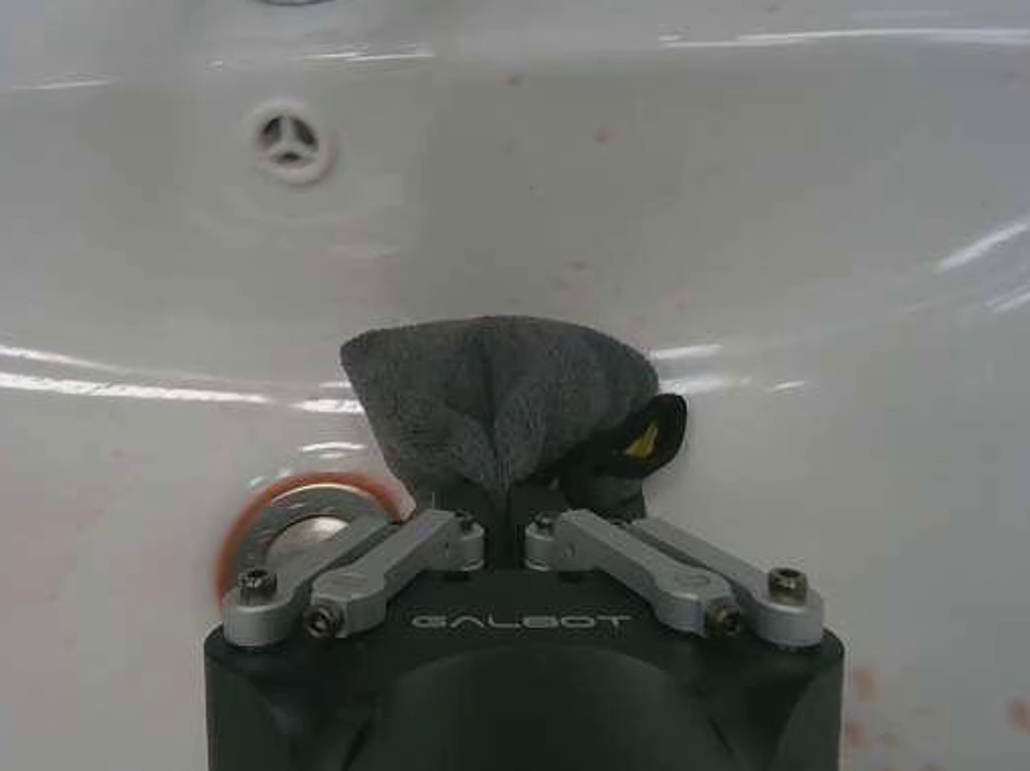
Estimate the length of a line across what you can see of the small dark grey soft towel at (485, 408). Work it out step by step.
Physical size ≈ 8.4 cm
Edges: (370, 419), (655, 392)
Size in pixels = √((655 − 370)² + (419 − 392)²) = 286 px
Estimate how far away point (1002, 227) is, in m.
0.203
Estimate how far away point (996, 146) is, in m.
0.193
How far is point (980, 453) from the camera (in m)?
0.215
